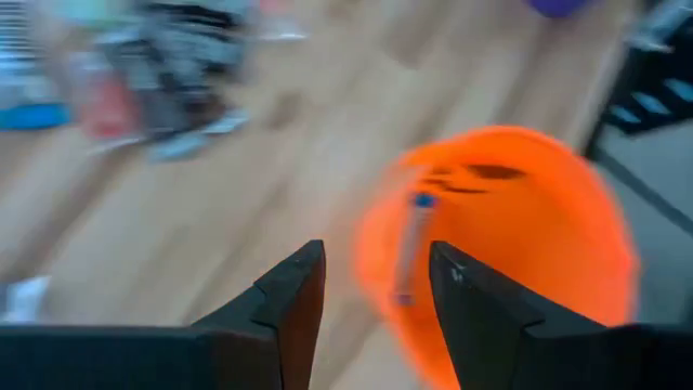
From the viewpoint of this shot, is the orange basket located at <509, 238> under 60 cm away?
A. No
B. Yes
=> B.
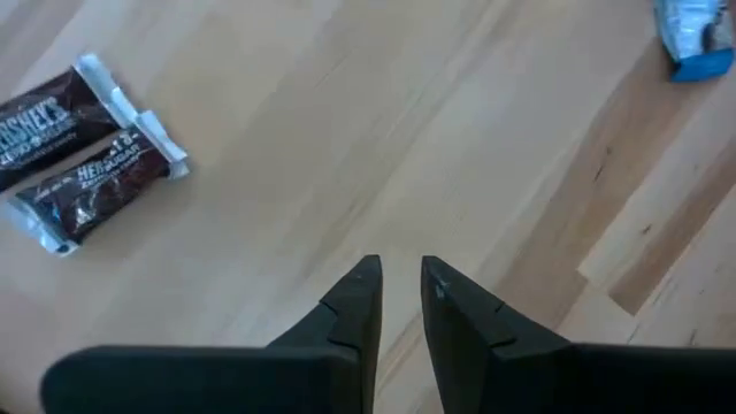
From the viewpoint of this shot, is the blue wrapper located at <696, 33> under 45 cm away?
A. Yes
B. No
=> A.
